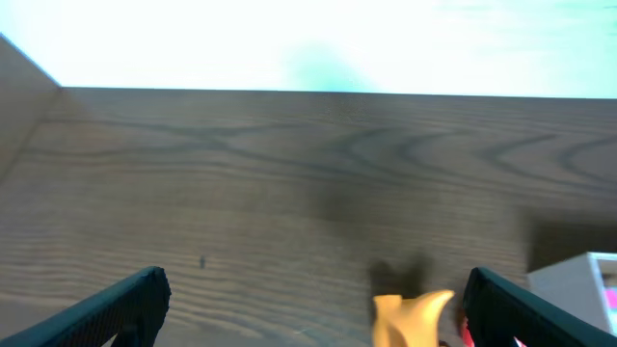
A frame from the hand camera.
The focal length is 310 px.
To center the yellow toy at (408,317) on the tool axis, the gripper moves 9.0 centimetres to the right and 17.2 centimetres down.
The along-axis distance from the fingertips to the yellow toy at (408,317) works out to 12.8 centimetres.
